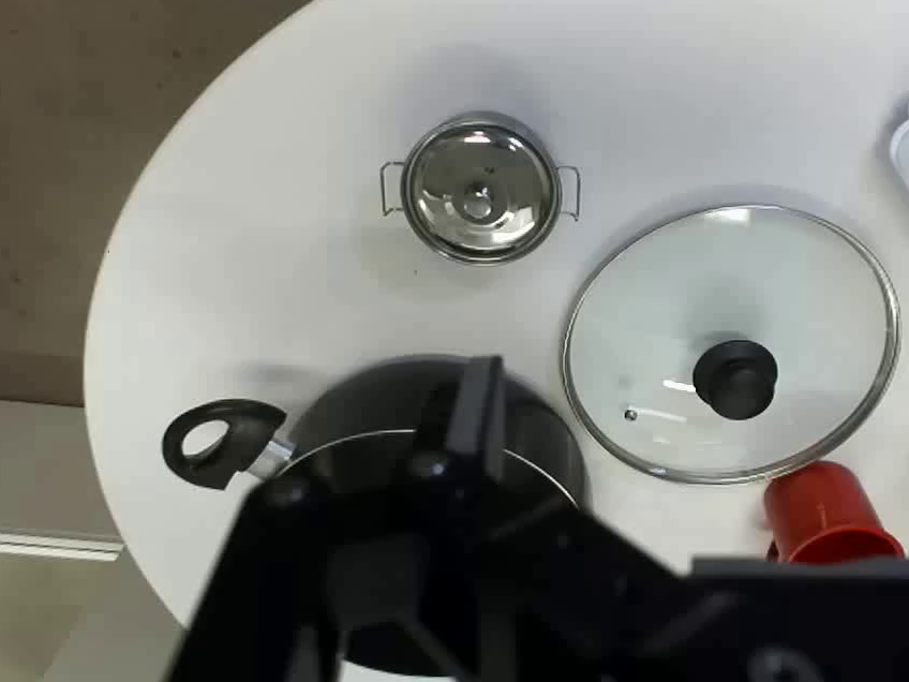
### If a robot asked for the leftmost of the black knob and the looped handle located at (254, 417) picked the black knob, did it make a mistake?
Yes.

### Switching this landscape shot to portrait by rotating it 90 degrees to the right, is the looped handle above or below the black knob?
Above.

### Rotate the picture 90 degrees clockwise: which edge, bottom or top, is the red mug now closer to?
Bottom.

